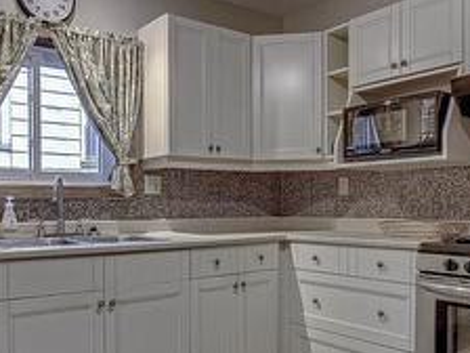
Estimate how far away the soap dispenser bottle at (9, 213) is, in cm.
263.3
